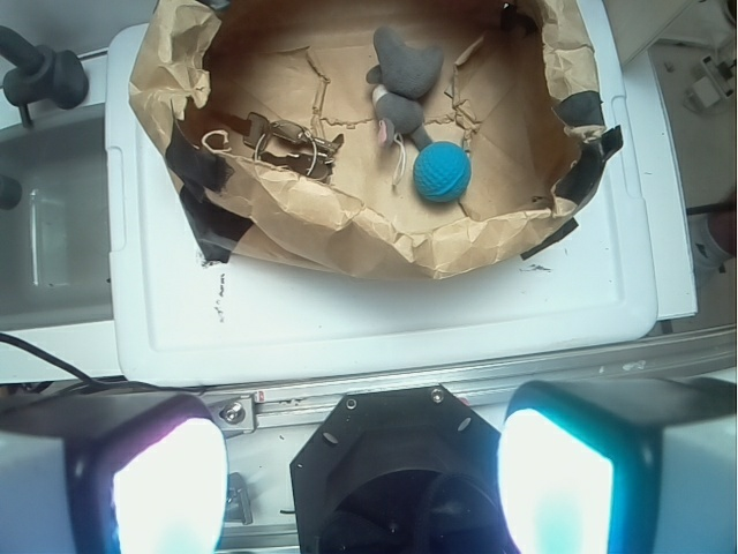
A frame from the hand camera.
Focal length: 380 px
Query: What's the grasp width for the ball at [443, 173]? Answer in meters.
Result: 0.040 m
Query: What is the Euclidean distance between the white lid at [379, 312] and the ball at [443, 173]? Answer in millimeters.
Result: 109 mm
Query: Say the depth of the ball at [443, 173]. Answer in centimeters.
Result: 25.9 cm
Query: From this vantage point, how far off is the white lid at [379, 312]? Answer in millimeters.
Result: 288 mm
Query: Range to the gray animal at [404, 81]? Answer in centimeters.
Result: 25.7 cm
